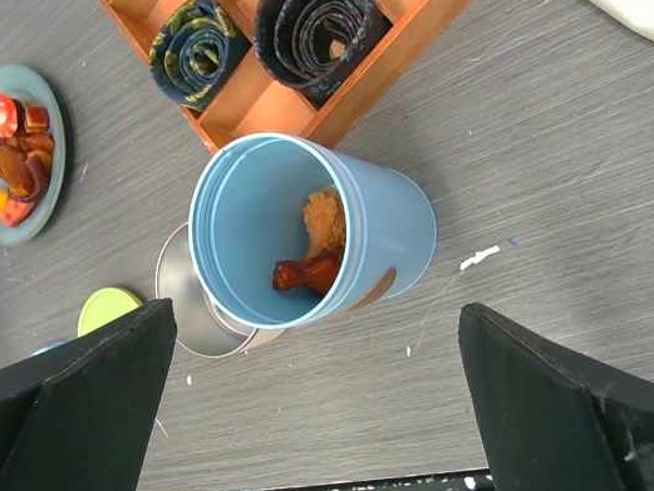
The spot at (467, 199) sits 14.4 in from the camera.
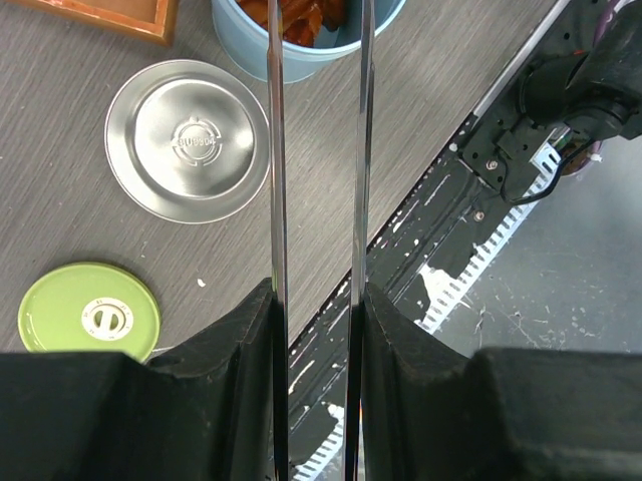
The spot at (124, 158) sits 11.4 in from the camera.
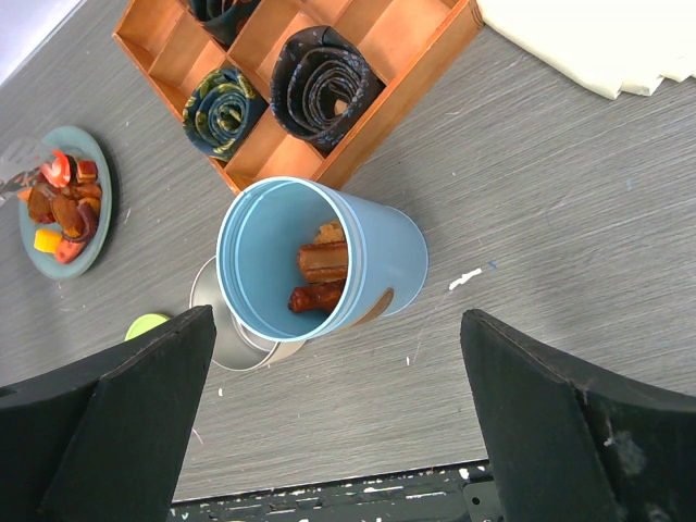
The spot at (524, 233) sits 13.6 in from the camera.
